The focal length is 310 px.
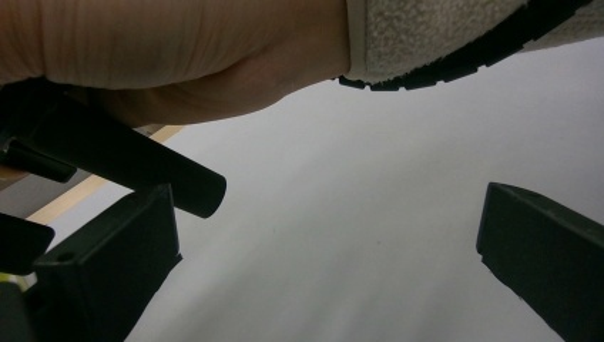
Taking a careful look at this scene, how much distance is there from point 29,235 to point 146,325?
0.568 feet

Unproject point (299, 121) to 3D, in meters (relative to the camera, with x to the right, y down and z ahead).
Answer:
(-0.003, -0.065, 0.410)

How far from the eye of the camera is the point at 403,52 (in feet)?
0.265

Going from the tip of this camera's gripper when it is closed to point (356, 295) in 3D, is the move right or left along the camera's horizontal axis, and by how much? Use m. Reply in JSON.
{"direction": "right", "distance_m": 0.028}

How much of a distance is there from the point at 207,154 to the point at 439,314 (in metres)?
0.316

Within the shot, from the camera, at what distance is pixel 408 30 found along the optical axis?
76 mm

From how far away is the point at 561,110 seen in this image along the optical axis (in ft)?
1.021

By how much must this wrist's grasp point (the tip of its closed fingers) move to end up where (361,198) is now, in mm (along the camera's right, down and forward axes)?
(43, 17, 165)

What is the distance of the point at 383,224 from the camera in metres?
0.251

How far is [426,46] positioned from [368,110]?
323mm

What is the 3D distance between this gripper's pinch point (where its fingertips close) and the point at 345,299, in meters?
0.126

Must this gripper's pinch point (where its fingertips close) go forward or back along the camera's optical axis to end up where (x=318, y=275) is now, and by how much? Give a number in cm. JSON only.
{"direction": "forward", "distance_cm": 11.5}

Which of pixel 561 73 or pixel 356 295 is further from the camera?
pixel 561 73

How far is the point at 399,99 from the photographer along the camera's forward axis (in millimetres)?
398

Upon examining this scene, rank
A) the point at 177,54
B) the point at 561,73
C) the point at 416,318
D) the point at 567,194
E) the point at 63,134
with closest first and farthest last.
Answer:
1. the point at 177,54
2. the point at 63,134
3. the point at 416,318
4. the point at 567,194
5. the point at 561,73

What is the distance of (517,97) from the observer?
345 millimetres

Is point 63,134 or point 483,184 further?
point 483,184

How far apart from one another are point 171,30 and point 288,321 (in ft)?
0.636

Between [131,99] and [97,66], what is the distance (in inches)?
1.16

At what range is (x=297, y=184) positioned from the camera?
1.027 ft

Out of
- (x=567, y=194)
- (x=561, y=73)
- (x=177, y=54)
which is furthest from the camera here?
(x=561, y=73)

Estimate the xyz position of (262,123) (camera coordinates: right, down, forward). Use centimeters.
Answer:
(-5.5, -6.7, 43.1)

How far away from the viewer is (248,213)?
0.976ft

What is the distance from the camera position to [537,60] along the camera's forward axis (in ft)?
1.308

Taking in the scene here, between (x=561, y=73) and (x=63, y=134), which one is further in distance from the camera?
(x=561, y=73)

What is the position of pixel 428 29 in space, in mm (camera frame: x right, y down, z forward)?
(31, -35, 75)

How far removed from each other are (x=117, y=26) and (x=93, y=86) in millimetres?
18
